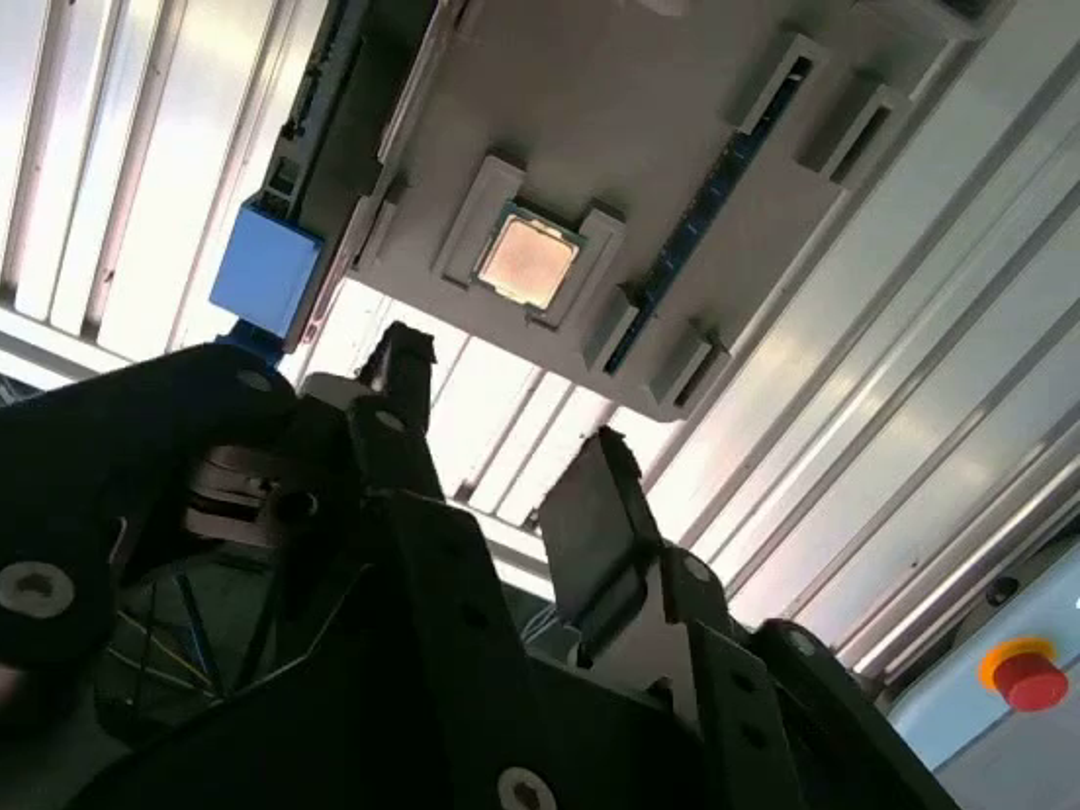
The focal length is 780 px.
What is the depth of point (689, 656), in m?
0.10
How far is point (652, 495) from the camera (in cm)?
40.3
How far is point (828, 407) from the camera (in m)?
0.37
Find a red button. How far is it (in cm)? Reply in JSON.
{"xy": [1030, 683], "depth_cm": 37.7}
